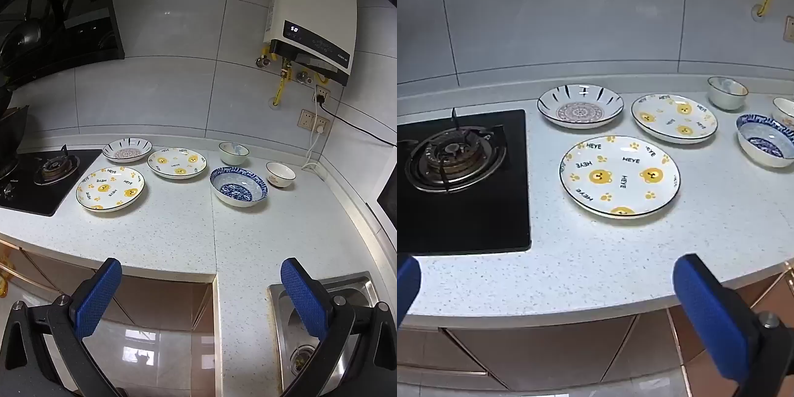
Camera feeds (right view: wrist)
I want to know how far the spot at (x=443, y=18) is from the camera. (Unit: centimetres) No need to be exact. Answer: It's 54 centimetres away.
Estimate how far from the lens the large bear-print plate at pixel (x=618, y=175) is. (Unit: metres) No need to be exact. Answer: About 0.52 metres from the camera.
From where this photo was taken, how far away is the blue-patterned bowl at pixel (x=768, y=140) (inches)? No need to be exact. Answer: Close to 25 inches.
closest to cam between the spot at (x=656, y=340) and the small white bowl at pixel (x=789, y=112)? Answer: The spot at (x=656, y=340) is in front.
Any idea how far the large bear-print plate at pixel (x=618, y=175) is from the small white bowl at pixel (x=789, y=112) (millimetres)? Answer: 585 millimetres
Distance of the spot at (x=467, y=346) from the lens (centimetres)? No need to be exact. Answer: The spot at (x=467, y=346) sits about 45 centimetres away.
